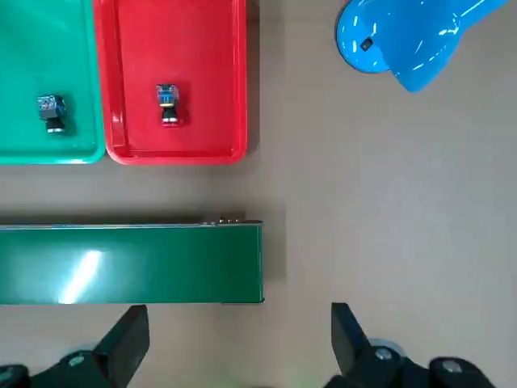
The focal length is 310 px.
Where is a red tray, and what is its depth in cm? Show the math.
Location: (186, 44)
Opposite edges: (102, 82), (245, 81)
Size in the image = √((245 − 102)² + (82 − 81)²) = 143 px
Physical size ≈ 25.8 cm
Distance from the camera = focal length × physical size ÷ size in the image = 310 × 25.8 ÷ 143 = 55.9 cm
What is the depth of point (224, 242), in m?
0.571
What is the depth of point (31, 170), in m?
0.617
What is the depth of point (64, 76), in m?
0.583
